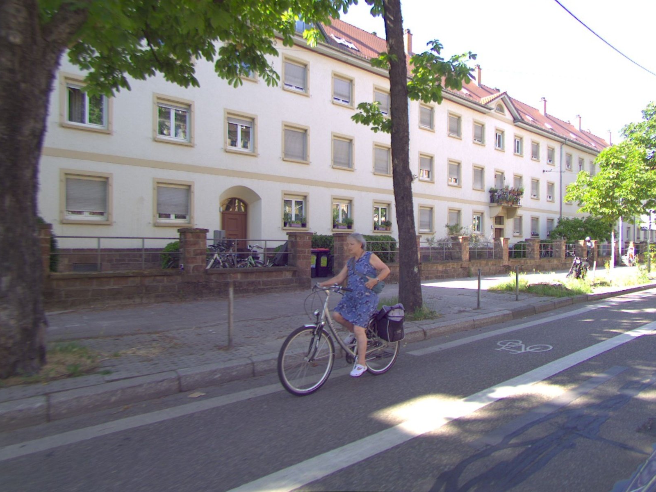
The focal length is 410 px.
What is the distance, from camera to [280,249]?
467 inches

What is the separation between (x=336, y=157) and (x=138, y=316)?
555 inches

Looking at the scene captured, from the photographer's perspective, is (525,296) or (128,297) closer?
(128,297)

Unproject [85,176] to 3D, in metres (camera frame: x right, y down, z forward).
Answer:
(-8.01, -2.21, 13.86)

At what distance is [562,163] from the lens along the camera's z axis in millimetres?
34284

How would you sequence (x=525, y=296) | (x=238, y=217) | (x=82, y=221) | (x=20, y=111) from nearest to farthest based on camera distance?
(x=20, y=111) < (x=525, y=296) < (x=82, y=221) < (x=238, y=217)

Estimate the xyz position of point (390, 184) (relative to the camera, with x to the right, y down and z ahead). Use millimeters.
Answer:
(3413, -3209, 21978)

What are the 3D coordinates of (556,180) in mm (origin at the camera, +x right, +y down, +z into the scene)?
(19422, -5385, 33621)

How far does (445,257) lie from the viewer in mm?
17719

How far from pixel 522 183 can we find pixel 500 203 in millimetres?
4900

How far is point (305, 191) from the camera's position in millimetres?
18719

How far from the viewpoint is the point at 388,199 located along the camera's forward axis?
71.5 ft

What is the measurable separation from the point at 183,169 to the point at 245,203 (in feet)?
10.2

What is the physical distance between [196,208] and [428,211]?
13832 mm

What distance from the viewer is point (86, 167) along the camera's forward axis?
13708mm

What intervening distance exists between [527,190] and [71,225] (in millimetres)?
29583

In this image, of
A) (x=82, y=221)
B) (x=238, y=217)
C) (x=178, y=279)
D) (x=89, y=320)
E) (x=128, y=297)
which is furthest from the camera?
(x=238, y=217)

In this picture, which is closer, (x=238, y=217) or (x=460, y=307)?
(x=460, y=307)

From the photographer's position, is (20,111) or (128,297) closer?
(20,111)

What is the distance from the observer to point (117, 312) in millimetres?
7955

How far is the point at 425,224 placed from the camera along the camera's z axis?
23978mm

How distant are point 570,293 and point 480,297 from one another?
3.12m

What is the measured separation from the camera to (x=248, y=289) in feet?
34.5
